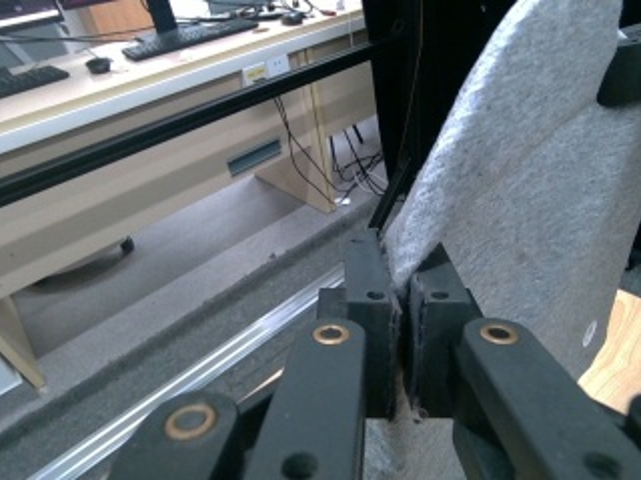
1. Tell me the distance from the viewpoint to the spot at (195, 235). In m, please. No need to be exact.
1.8 meters
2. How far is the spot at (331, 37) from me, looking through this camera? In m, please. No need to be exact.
1.5 meters
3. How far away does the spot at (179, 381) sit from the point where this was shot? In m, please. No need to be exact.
1.3 meters
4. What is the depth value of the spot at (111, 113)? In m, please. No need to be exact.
1.1 meters
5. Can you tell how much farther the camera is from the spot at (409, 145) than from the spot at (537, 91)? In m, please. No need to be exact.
1.3 meters
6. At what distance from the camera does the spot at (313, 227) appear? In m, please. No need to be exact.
1.8 meters
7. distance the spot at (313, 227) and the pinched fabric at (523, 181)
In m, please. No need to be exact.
1.6 meters
